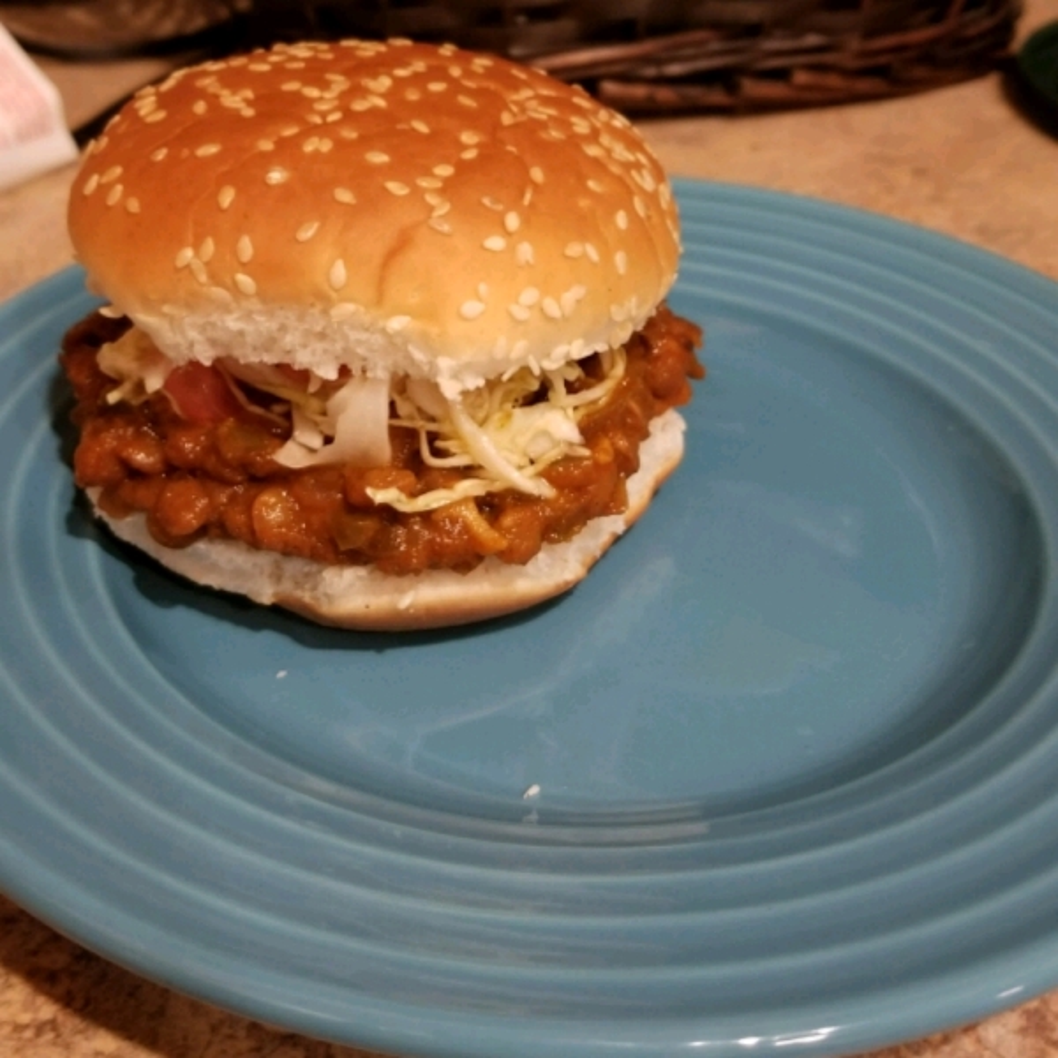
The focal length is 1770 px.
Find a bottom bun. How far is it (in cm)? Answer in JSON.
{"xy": [411, 591], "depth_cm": 30.8}
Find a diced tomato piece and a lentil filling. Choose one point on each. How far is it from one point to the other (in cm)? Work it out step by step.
Diced tomato piece: at (201, 394), depth ≈ 31.7 cm
Lentil filling: at (337, 498), depth ≈ 30.6 cm
Offset in the image plane ≈ 3.2 cm
Depth offset = 31.7 - 30.6 = 1.1 cm
Distance = √(offset in the image plane² + depth offset²) = √(3.2² + 1.1²) = 3.4 cm
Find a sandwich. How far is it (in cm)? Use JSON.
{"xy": [374, 332], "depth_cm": 29.2}
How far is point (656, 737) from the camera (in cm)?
30.0
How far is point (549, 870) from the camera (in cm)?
26.4
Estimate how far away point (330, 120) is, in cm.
30.8
